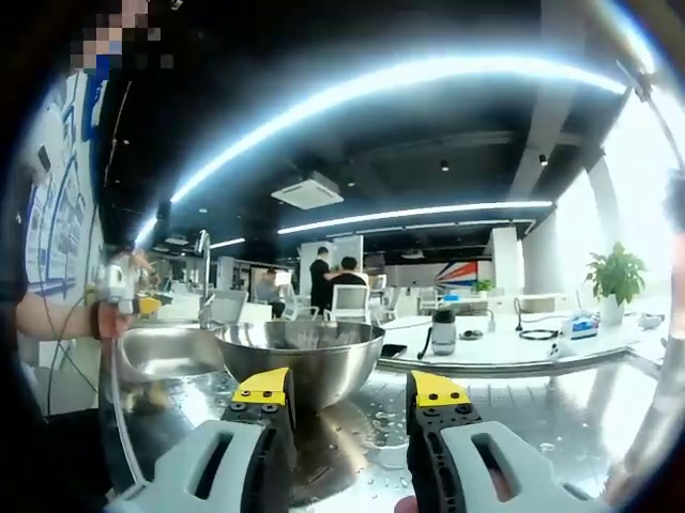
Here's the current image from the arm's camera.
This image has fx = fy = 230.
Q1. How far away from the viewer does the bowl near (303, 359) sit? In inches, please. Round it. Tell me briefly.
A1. The camera is separated from the bowl near (303, 359) by 6 in.

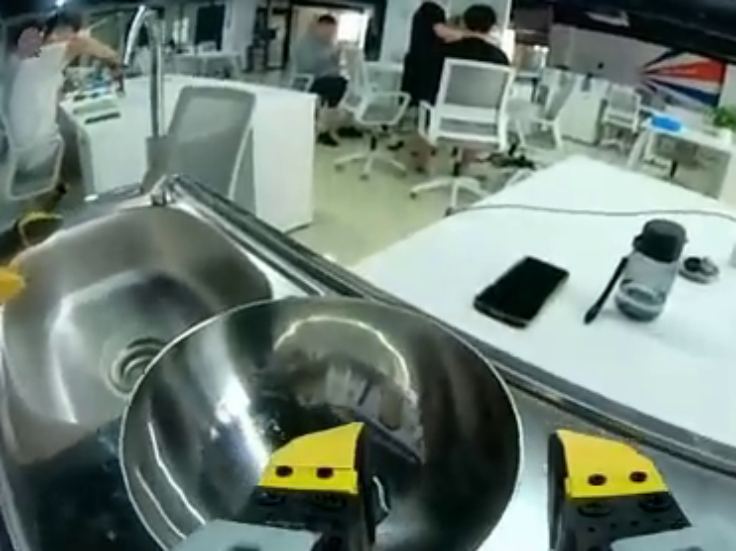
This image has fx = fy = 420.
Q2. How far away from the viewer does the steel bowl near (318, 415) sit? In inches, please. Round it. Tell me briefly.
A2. The camera is separated from the steel bowl near (318, 415) by 10 in.

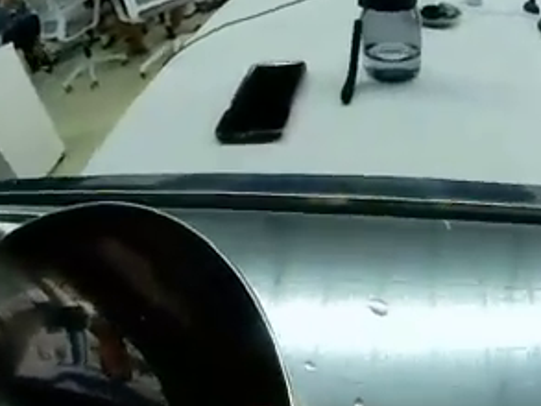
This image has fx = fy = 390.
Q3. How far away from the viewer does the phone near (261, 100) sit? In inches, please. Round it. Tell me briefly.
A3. The camera is separated from the phone near (261, 100) by 17 in.

